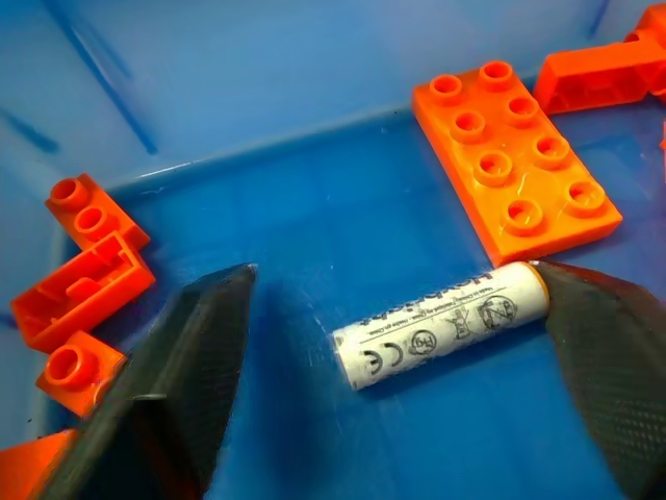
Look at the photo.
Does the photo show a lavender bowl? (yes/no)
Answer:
No
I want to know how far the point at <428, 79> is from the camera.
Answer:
13.3 centimetres
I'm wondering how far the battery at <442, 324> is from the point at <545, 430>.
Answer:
3.2 centimetres
